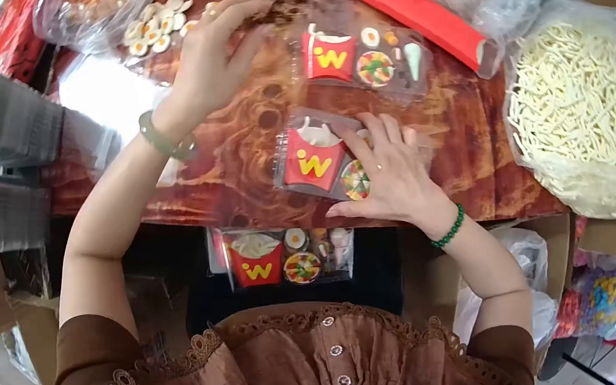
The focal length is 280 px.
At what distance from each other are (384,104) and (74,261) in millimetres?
437

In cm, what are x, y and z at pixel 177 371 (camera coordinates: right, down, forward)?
(-9.9, 14.2, 17.1)

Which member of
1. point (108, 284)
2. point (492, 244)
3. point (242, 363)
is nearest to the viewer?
point (242, 363)

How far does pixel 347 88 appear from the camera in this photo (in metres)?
0.386

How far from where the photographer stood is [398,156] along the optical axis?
1.087ft

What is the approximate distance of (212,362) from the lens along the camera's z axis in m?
0.183

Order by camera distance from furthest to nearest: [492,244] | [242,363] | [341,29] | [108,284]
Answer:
1. [341,29]
2. [492,244]
3. [108,284]
4. [242,363]

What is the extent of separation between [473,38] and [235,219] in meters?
0.527

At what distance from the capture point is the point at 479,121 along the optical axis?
1.294ft

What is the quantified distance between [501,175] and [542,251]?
1.339 ft

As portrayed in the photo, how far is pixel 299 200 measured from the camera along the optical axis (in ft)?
1.275

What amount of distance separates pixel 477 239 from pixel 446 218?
5.0cm

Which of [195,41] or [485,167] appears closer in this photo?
[195,41]

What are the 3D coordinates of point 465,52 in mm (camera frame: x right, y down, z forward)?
(267, -229, 375)

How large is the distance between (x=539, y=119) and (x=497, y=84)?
106 mm

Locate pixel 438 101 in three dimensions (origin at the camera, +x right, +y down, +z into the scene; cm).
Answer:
(20.6, -14.0, 39.3)

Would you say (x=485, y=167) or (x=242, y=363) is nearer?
(x=242, y=363)

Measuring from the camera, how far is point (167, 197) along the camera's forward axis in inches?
15.29

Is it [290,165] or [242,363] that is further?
[290,165]

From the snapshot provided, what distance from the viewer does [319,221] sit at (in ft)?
1.305

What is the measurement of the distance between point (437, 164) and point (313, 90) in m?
0.221

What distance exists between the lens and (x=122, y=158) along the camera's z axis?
0.752 ft

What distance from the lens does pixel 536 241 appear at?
0.562m
